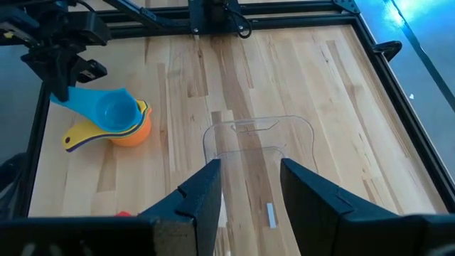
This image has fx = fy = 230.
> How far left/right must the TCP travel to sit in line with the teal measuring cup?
left: 20.8 centimetres
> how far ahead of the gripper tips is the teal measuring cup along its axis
25.9 centimetres
